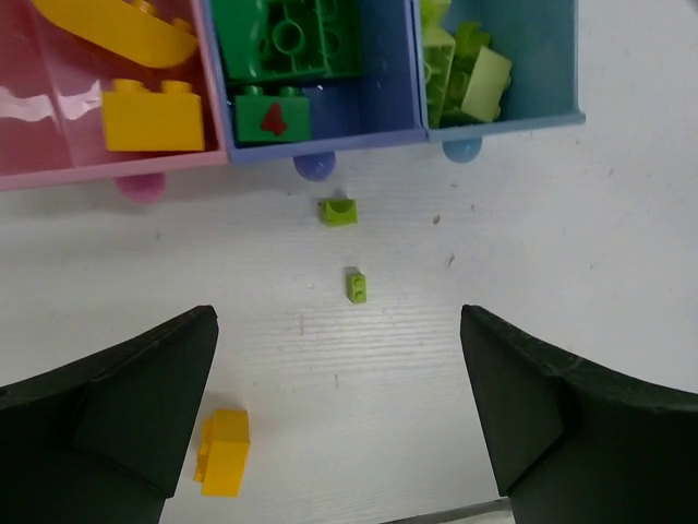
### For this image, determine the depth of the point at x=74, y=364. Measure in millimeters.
94 mm

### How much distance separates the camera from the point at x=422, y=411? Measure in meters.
0.279 m

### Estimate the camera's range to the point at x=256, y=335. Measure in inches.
9.4 in

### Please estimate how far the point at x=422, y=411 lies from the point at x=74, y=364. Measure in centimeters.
22.6 cm

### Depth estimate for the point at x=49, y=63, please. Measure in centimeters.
18.5 cm

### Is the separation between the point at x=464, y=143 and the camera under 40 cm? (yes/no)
yes

